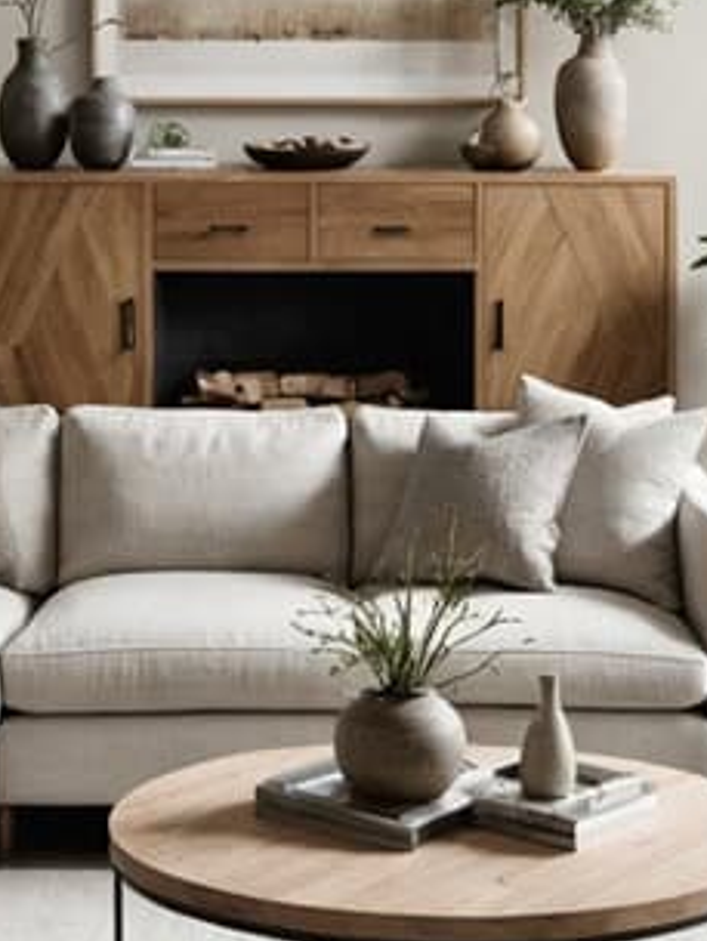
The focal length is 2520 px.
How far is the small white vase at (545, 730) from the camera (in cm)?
386.1
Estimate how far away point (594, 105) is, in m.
6.41
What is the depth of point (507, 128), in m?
6.41
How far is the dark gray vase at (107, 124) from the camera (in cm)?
637.5
